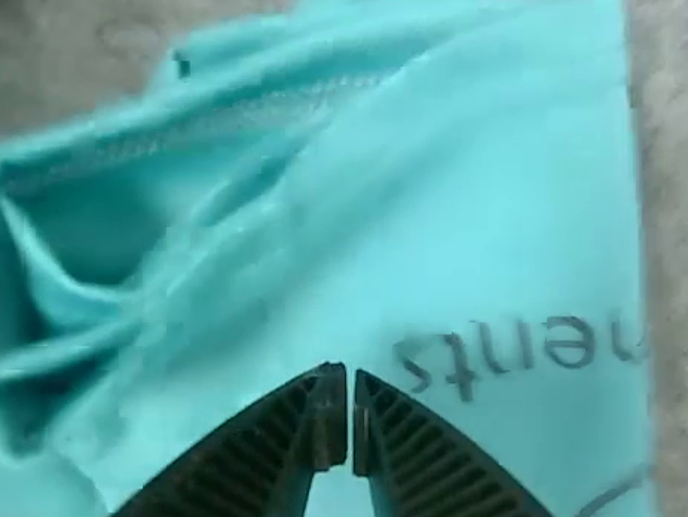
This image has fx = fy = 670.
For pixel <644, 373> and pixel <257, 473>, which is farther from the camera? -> pixel <644, 373>
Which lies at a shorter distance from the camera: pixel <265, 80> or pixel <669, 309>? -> pixel <265, 80>
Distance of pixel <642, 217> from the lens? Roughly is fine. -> approximately 157 mm
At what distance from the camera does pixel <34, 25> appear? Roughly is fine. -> approximately 144 mm
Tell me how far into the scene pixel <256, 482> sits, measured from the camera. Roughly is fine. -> approximately 99 mm
